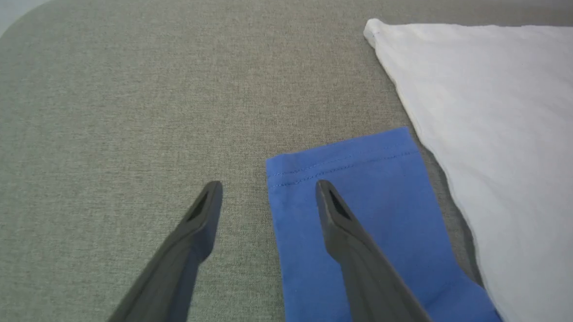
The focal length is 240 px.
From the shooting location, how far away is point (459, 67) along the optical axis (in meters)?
0.216

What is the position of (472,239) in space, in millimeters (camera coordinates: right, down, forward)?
(121, 52, 161)

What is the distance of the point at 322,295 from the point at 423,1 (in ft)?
1.022

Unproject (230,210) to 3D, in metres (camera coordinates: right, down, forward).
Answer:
(-0.038, 0.033, 0.161)

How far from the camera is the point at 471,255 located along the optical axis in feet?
0.514

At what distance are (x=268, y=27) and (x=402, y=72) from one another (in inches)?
5.22

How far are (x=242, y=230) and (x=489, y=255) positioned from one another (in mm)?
158

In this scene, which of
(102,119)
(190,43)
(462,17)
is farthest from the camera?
(462,17)

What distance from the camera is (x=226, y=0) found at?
25.0 cm

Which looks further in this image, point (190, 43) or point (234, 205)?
point (190, 43)

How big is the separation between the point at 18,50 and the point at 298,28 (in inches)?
11.22

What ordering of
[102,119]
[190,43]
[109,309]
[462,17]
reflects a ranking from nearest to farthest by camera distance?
[109,309] < [102,119] < [190,43] < [462,17]

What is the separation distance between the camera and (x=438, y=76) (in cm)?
20.7

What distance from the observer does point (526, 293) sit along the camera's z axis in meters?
0.148

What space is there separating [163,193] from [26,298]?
0.110 metres

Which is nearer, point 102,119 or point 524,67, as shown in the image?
point 102,119

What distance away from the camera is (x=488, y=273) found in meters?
0.150

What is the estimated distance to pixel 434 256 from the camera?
0.491ft

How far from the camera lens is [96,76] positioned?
0.680 feet

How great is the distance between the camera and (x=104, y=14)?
23.7cm

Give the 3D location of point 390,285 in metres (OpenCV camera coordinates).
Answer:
(0.026, 0.032, 0.063)

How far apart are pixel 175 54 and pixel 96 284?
0.629 feet
